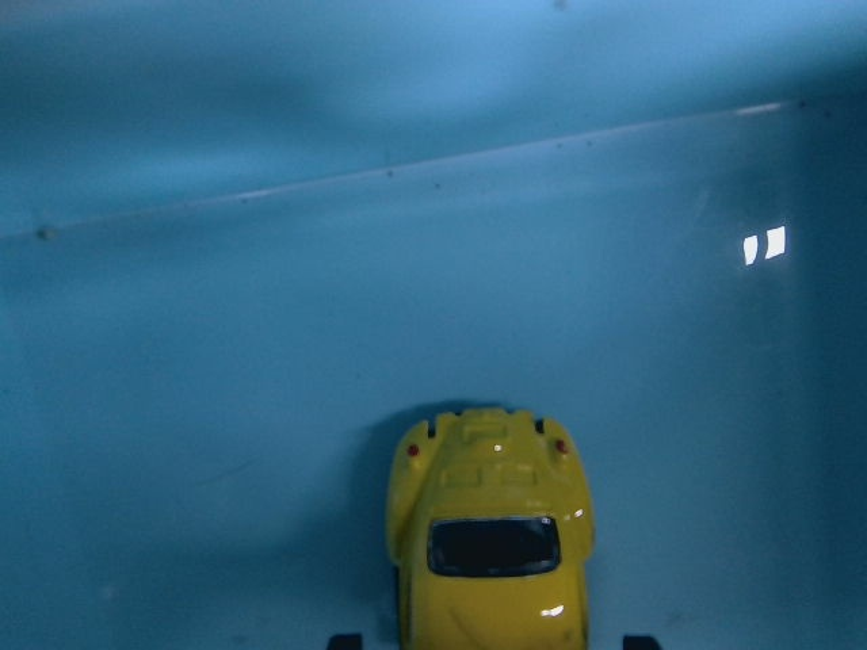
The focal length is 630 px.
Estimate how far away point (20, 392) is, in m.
0.158
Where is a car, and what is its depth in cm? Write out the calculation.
Position in the image: (489, 511)
Edge pixels: (386, 528), (594, 528)
Size in the image = 594 − 386 = 208 px
Real size ≈ 4.4 cm
Distance = focal length × real size / size in the image = 630 × 4.4 / 208 = 13.3 cm
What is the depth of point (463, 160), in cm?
14.7
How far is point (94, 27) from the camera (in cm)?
10.7
